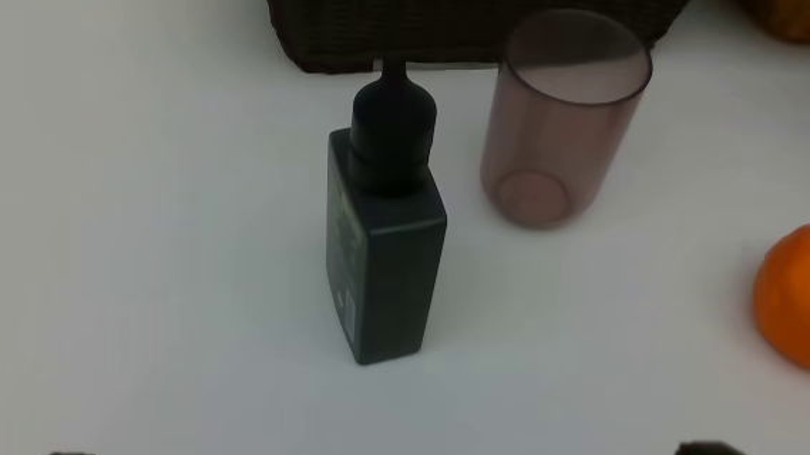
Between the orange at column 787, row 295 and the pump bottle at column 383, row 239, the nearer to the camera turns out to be the pump bottle.
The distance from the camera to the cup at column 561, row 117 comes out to 390 mm.
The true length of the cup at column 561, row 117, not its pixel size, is 112 mm.
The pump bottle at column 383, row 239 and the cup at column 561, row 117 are 113 mm apart.
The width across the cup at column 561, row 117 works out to 65 mm.
